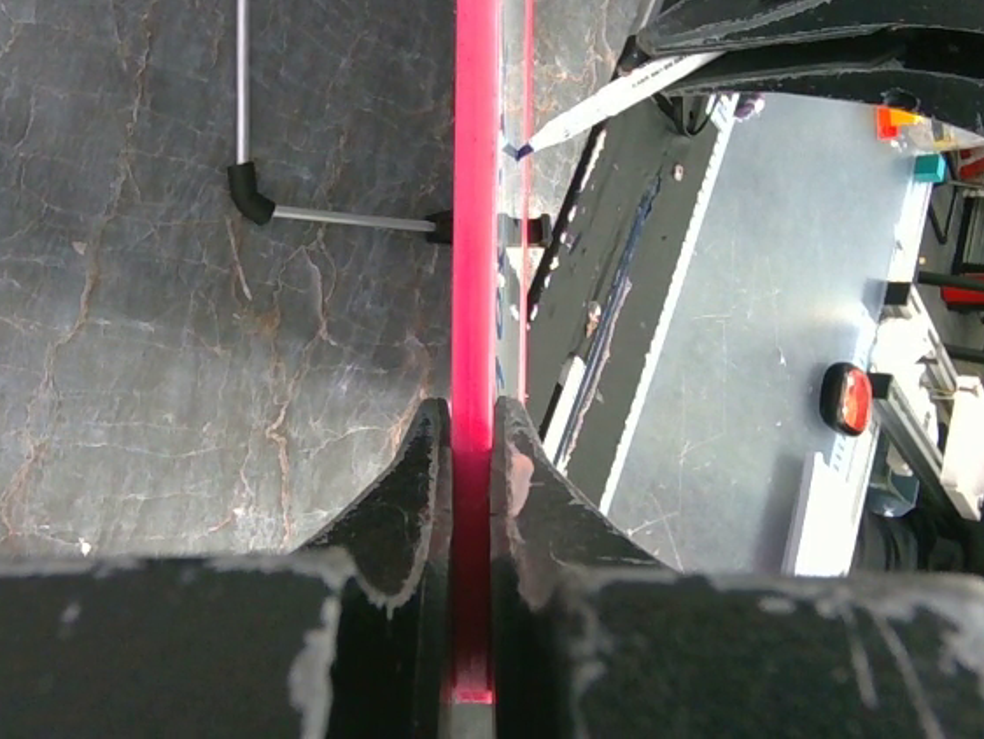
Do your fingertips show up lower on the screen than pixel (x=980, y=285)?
Yes.
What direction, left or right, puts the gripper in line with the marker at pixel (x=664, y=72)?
In this image, the marker at pixel (x=664, y=72) sits on the gripper's right.
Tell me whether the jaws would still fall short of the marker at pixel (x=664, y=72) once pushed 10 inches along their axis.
no
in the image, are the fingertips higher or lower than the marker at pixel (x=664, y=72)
In the image, the fingertips appear lower than the marker at pixel (x=664, y=72).
